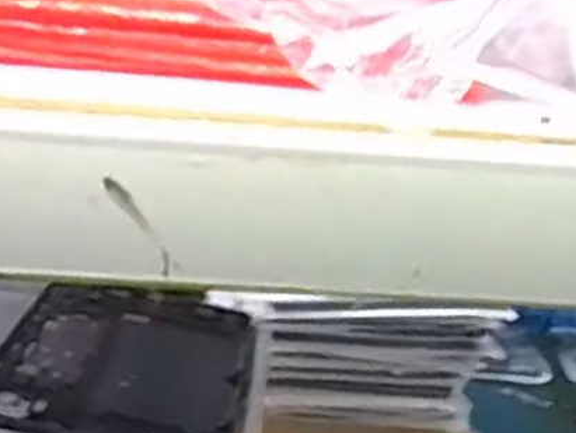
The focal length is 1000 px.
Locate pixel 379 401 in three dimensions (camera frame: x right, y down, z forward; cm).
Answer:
(9.7, 19.7, 105.0)

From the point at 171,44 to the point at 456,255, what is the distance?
15.9cm

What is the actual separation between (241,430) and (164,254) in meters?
0.351

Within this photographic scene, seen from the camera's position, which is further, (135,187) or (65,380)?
(65,380)

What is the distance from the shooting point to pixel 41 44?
0.415 meters

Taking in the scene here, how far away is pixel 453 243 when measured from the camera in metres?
0.330

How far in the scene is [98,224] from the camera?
0.326 metres

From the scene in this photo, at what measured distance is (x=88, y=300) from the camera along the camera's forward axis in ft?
2.562

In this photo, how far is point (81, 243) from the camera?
0.327 meters

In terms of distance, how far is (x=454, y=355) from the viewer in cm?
104.9

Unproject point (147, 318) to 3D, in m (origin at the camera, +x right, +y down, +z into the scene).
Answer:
(-0.110, 0.080, 0.778)

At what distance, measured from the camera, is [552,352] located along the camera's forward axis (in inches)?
52.14

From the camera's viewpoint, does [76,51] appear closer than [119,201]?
No

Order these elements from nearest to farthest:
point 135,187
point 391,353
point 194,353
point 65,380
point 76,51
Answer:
point 135,187 < point 76,51 < point 65,380 < point 194,353 < point 391,353

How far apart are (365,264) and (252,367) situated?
0.424 meters

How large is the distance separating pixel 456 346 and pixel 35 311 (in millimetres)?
480

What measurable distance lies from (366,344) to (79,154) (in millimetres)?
751

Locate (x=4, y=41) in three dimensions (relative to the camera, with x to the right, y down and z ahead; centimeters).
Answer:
(-11.6, -7.2, 41.5)

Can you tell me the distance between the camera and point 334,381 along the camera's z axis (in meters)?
1.056

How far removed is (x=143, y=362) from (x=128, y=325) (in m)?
0.065

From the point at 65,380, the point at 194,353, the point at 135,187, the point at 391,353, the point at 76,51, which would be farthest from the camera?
the point at 391,353

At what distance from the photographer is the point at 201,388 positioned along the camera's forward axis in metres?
0.681
